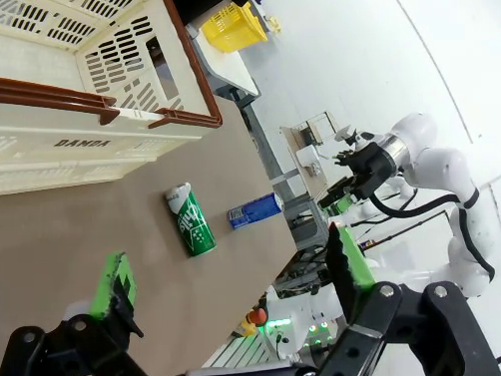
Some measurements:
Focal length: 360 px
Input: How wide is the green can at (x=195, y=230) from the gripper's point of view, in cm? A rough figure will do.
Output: 5
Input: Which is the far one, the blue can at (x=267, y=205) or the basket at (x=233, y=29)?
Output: basket
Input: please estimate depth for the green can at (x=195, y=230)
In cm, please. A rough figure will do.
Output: 64
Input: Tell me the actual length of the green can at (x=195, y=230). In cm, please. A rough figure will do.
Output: 13
